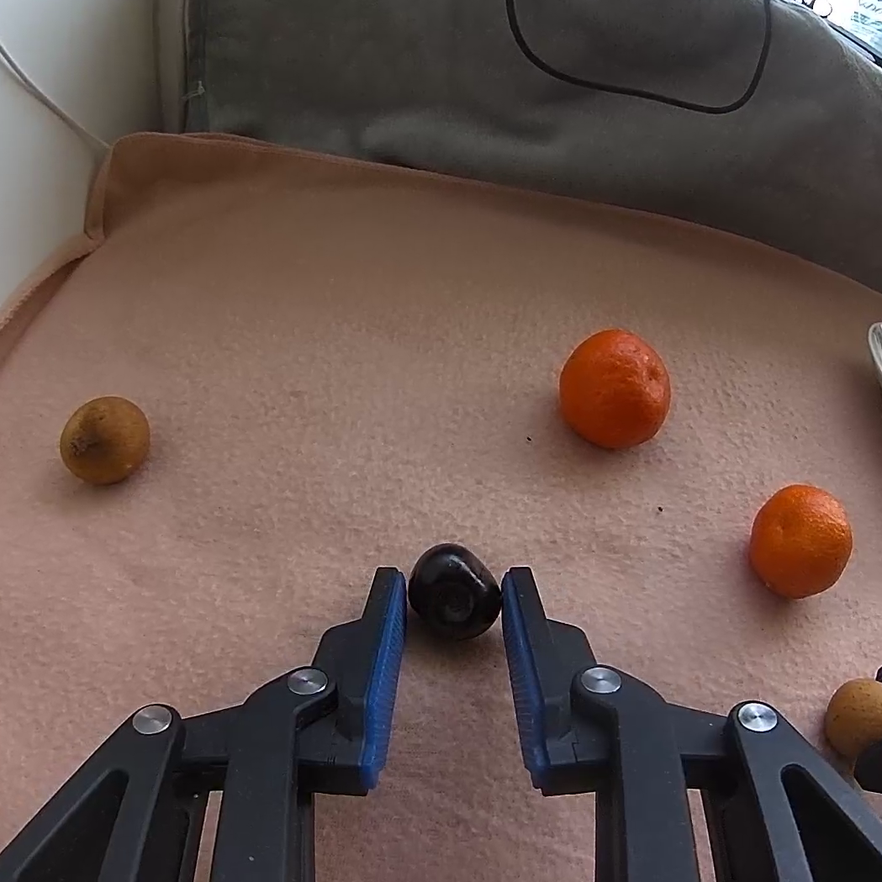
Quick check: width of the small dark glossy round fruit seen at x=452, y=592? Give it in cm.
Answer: Best guess: 2.4 centimeters.
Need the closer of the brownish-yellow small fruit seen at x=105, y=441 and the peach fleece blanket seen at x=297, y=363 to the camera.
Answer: The brownish-yellow small fruit is closer.
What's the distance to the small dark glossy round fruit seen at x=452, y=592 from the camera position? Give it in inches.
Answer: Its depth is about 4.6 inches.
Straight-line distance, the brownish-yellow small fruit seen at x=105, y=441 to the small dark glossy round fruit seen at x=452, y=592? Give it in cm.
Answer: Approximately 10.8 centimeters.
